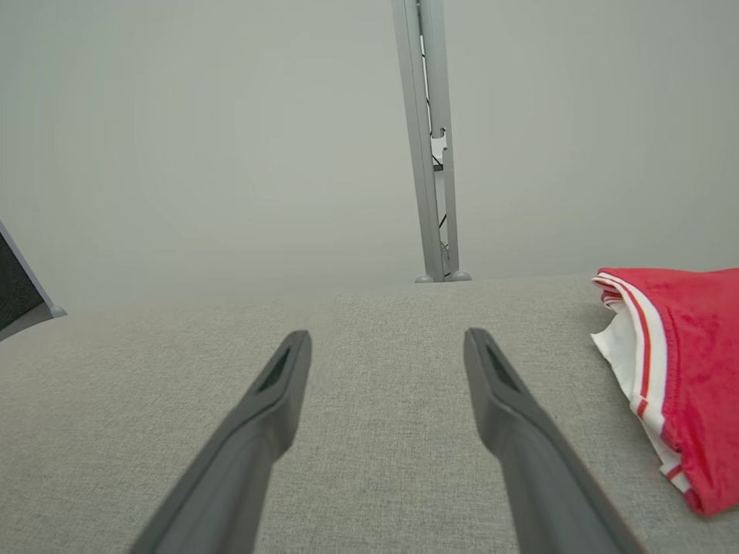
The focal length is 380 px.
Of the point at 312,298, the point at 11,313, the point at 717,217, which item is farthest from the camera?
the point at 11,313

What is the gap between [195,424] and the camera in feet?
0.948

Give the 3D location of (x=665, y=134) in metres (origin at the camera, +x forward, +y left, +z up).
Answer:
(0.521, -0.426, 0.206)

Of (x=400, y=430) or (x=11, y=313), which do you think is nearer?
(x=400, y=430)

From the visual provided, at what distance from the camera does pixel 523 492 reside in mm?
65

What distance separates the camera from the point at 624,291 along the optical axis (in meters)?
0.260

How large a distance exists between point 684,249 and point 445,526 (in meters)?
0.649

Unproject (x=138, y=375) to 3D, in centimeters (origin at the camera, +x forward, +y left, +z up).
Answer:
(37.2, 22.5, -9.6)

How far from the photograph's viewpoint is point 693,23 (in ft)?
1.485

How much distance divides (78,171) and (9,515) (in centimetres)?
64.9

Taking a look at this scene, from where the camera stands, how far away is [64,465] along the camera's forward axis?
280mm

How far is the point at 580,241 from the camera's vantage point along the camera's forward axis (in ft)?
2.058

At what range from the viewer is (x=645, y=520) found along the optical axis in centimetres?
17.3

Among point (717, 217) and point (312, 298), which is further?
point (717, 217)

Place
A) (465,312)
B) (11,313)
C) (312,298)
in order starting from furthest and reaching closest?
(11,313) → (312,298) → (465,312)

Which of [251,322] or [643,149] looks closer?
[251,322]

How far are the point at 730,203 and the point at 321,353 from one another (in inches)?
25.69

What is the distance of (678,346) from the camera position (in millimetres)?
212

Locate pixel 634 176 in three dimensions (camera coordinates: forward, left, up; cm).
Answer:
(55.8, -40.5, 15.4)

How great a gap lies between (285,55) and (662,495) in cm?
64.5

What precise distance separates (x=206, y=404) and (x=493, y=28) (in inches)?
22.67

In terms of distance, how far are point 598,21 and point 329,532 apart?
0.638 metres

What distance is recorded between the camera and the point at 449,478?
20.9cm
